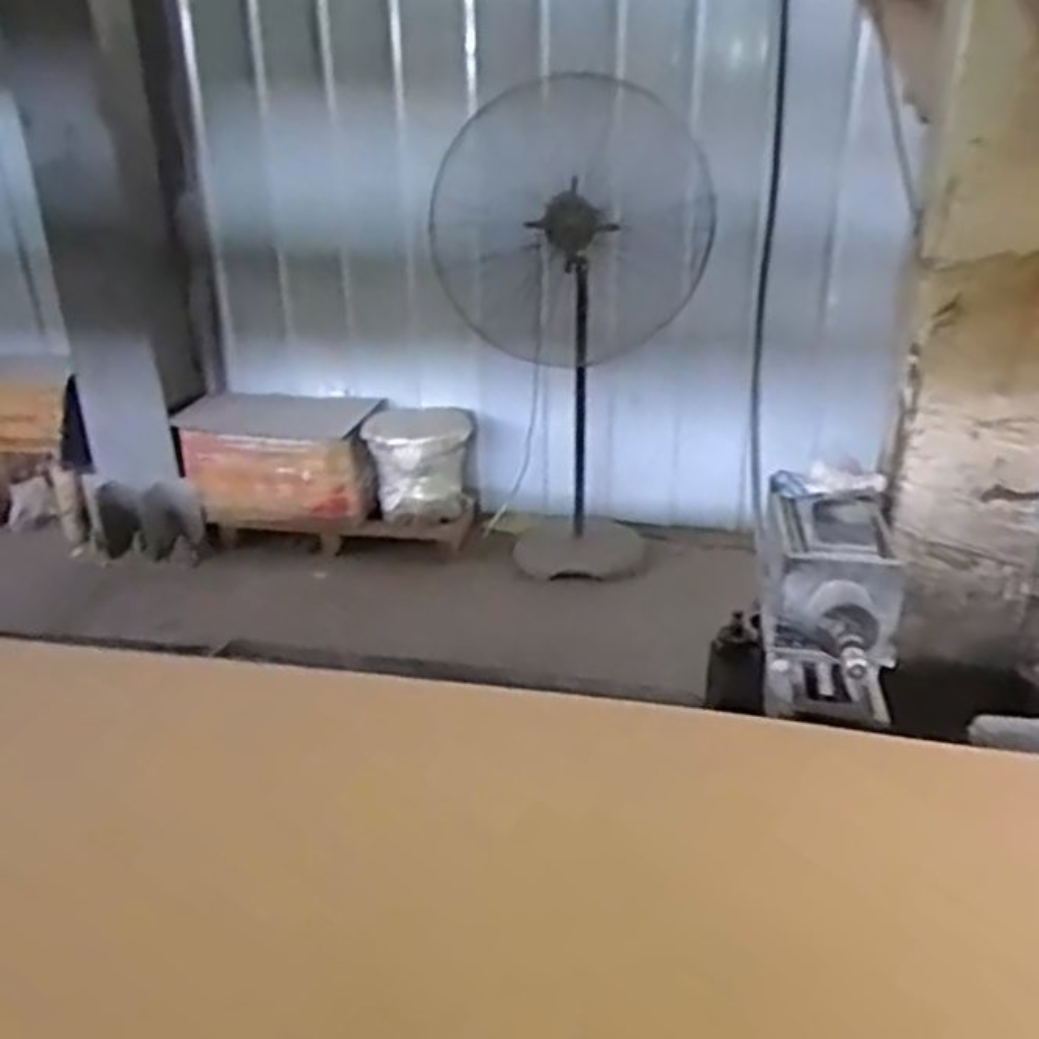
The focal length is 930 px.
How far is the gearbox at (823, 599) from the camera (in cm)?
115.1
